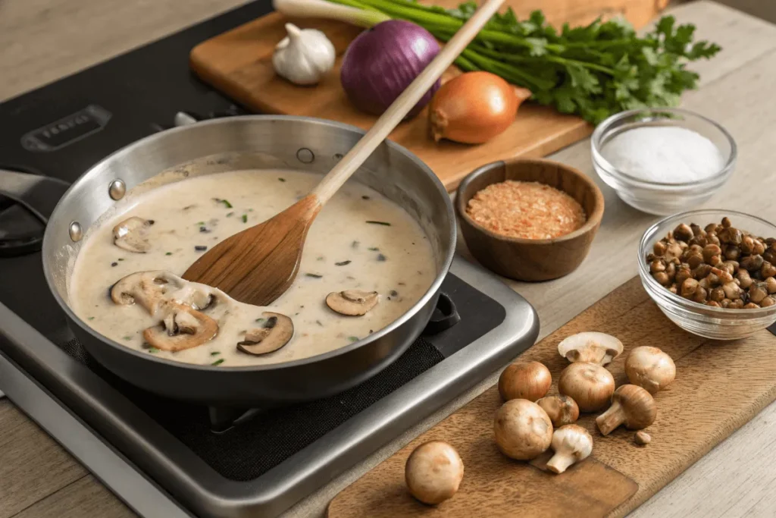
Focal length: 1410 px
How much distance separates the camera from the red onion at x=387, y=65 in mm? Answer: 1070
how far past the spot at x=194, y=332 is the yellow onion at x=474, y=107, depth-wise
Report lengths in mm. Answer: 204
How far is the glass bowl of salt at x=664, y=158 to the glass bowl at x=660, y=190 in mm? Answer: 36
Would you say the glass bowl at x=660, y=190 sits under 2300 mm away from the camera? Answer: yes
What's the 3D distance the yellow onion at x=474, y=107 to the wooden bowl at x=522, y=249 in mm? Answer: 154
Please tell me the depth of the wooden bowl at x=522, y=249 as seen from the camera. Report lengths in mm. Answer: 934
